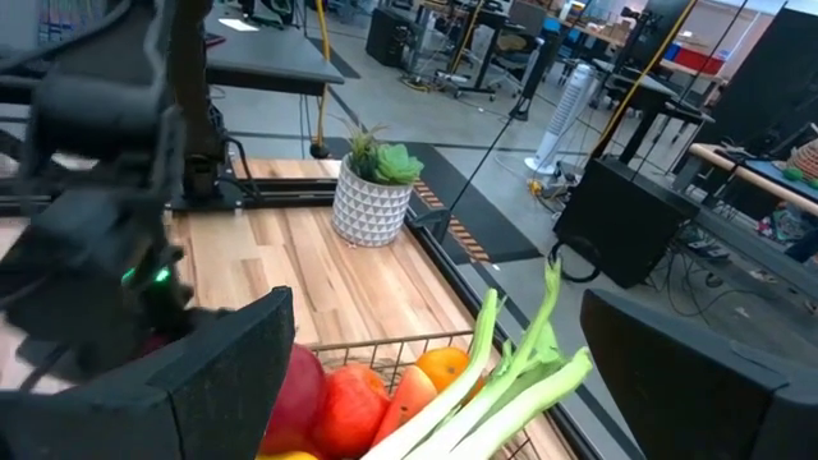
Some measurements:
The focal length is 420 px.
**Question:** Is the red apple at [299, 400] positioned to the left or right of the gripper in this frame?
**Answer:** left

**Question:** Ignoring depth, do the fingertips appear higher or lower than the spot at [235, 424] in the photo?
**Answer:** higher

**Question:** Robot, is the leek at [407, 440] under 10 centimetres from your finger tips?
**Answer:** nope

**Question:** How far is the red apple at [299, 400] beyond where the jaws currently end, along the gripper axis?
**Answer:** 140 millimetres

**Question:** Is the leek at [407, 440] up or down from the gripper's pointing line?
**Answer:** down

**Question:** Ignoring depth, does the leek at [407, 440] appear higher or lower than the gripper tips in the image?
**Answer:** lower

